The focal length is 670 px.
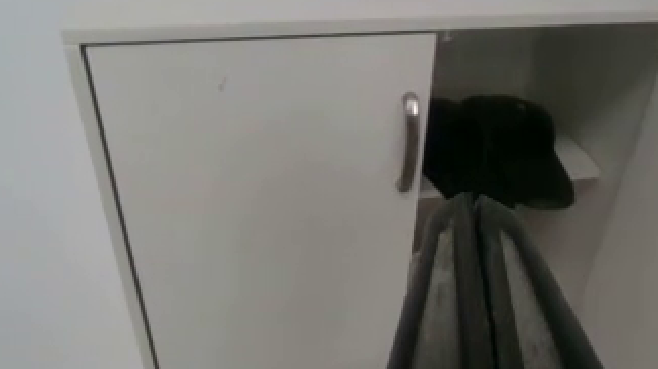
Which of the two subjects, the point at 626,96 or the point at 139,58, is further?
the point at 626,96

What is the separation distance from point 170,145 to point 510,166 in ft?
0.888

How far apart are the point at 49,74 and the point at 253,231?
252mm

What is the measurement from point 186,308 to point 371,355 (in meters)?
0.156

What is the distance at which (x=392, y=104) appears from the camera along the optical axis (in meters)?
0.395

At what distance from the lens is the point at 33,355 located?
0.714 metres

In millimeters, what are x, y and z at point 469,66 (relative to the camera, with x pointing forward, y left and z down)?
(643, -136, -113)

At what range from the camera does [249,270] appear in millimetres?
437

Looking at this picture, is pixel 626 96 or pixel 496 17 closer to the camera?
pixel 496 17

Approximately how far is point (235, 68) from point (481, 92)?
0.357m

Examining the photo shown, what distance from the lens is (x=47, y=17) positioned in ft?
1.789

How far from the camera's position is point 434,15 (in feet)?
1.217

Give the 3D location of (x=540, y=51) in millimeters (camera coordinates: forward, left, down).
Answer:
(634, -203, -127)

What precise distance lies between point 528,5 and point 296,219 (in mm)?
190

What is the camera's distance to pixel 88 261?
665mm

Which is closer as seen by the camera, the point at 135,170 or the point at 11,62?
the point at 135,170

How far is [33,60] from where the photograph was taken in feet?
1.839

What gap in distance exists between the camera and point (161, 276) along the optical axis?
0.422 metres

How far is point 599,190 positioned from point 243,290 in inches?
12.06

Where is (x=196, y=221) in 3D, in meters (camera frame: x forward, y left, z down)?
(0.407, 0.076, 0.022)

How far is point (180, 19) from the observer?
1.128 feet
